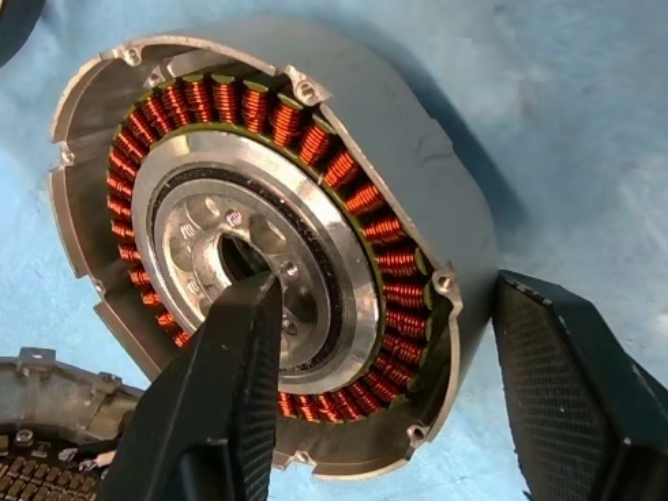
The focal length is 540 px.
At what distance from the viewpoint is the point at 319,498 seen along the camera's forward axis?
18.9cm

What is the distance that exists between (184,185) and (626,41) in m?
0.082

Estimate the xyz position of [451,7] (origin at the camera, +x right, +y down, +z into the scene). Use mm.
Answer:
(20, -42, 91)

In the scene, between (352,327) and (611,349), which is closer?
(611,349)

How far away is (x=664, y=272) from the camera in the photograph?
99 millimetres

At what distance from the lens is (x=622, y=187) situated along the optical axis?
9.4 centimetres

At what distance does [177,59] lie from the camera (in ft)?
0.332

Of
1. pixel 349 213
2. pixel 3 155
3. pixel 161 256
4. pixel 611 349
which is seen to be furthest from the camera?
pixel 3 155

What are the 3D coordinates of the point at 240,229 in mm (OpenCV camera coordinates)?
(-19, -4, 110)

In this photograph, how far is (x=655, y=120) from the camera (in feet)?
0.286

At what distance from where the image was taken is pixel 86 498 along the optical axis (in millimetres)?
108

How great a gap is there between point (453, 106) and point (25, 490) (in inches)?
4.31

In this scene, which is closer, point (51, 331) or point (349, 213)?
point (349, 213)

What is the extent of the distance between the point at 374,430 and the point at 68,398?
6.9 cm

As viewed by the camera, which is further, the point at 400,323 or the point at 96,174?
the point at 96,174

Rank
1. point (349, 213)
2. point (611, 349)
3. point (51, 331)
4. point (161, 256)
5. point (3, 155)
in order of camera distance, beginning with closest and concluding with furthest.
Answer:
point (611, 349)
point (349, 213)
point (161, 256)
point (3, 155)
point (51, 331)

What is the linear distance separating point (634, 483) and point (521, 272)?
0.173ft

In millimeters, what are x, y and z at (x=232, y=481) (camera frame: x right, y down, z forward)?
(-12, 28, 65)

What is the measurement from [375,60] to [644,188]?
0.052 meters

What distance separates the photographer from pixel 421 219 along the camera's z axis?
84 millimetres

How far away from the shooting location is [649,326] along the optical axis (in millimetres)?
106

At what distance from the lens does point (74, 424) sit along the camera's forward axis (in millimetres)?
119

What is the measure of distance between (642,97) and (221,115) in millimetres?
71
